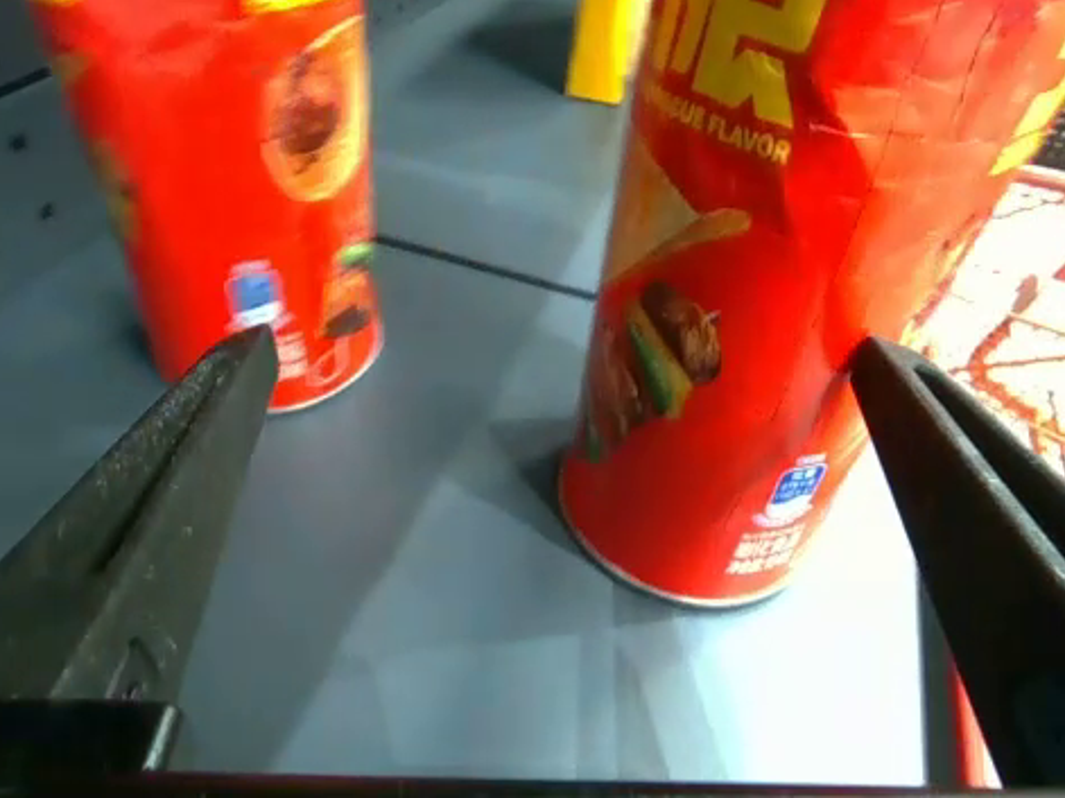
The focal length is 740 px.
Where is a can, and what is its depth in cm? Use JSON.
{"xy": [844, 109], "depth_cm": 9.9}
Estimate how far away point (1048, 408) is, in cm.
97.9
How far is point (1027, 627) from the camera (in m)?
0.082
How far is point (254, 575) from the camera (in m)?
0.173
